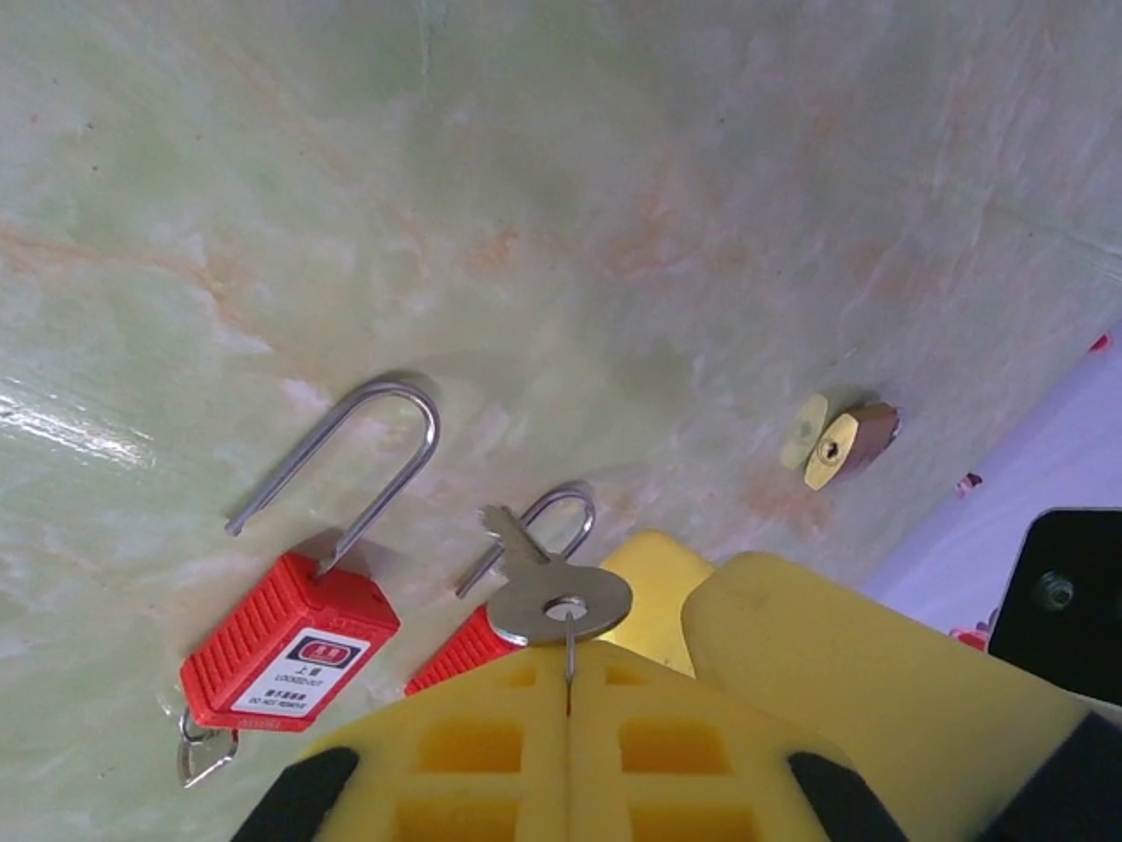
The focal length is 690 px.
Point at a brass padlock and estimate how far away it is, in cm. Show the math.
Position in the image: (863, 430)
Endpoints: (805, 479), (895, 407)
Size in pixels = √((895 − 805)² + (479 − 407)²) = 115 px
Actual size ≈ 6.1 cm
Depth = focal length × actual size ÷ size in pixels = 690 × 6.1 ÷ 115 = 36.6 cm
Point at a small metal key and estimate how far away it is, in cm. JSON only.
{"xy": [547, 592], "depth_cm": 9.5}
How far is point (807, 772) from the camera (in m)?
0.060
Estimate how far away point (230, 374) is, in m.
0.150
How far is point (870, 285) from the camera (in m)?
0.295
